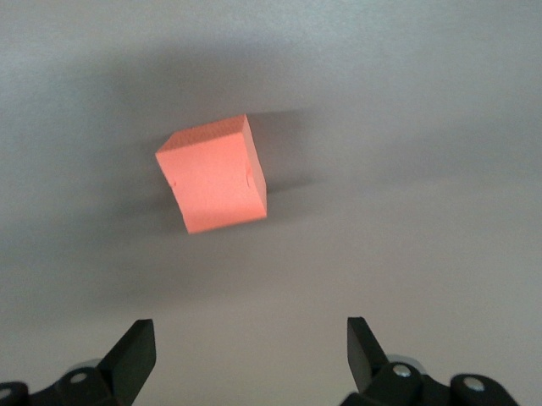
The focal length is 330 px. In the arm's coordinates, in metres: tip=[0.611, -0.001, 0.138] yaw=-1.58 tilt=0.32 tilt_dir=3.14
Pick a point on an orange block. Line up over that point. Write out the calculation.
Orange block: pixel (213, 174)
Spot straight below the gripper: (258, 201)
Gap right in the picture ≈ -0.027 m
Gap up in the picture ≈ 0.047 m
Picture right, in the arm's axes = (cos(yaw), sin(yaw)) = (cos(-1.58), sin(-1.58)) = (-0.009, -1.000)
Picture up, in the arm's axes = (-sin(yaw), cos(yaw)) = (1.000, -0.009)
Move = gap right × picture right + gap up × picture up = -0.027 × (-0.009, -1.000) + 0.047 × (1.000, -0.009) = (0.047, 0.027) m
Target = tip + move = (0.611, -0.001) + (0.047, 0.027) = (0.658, 0.026) m
Length of the move = √(0.047² + 0.027²) = 0.054 m
Lined up to begin with (within 0.02 m)? 0.054 ≥ 0.02, so no
